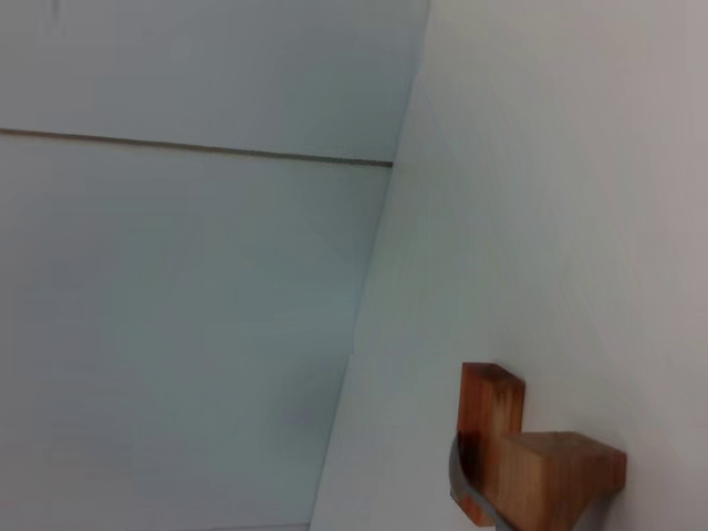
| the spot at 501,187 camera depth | 0.31m |
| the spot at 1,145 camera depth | 0.41m |
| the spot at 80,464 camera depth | 0.56m |
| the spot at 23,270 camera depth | 0.46m |
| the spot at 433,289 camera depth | 0.38m |
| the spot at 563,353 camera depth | 0.25m |
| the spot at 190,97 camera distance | 0.42m |
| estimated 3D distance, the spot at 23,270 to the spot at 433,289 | 0.28m |
